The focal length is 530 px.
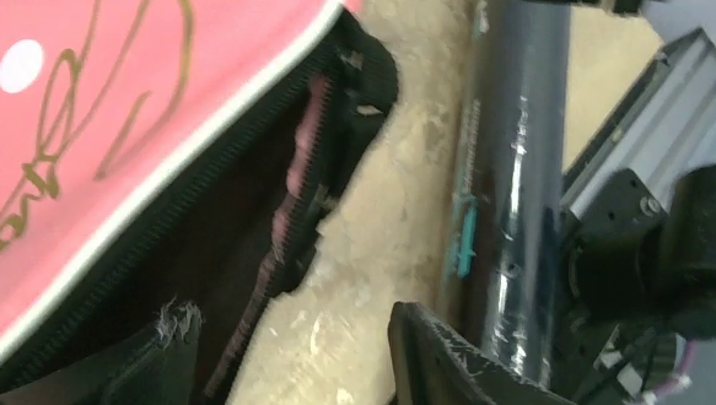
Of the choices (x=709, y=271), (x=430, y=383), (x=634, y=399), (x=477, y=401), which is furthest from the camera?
(x=634, y=399)

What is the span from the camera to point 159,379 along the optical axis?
0.109 m

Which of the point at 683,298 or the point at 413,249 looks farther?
the point at 413,249

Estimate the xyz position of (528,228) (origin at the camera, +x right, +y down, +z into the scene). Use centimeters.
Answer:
(9.9, 1.6, 31.0)

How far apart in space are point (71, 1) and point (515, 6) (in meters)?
0.279

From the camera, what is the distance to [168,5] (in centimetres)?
15.8

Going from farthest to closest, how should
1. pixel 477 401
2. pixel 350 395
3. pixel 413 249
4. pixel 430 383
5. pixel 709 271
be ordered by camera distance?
pixel 413 249 > pixel 350 395 > pixel 709 271 > pixel 430 383 > pixel 477 401

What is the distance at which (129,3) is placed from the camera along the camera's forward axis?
165 millimetres

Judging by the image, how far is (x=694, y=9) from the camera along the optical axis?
51.0cm

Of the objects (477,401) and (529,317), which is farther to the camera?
(529,317)

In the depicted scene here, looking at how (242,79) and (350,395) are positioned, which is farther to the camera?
(350,395)

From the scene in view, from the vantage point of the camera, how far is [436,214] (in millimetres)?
357

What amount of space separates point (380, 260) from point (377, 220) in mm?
26

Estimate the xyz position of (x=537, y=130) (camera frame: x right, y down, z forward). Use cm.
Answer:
(10.9, -4.4, 33.0)

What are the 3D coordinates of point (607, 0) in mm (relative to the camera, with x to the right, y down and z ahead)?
(73, -59, 161)

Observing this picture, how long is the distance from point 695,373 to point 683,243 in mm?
200

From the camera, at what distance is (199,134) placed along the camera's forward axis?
120 mm

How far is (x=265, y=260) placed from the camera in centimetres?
14.4

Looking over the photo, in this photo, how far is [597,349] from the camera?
14.58 inches

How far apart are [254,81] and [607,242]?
305 millimetres

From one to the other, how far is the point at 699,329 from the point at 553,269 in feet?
0.262

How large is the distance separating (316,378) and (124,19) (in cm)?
21.2

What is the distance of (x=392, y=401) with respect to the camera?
0.313m
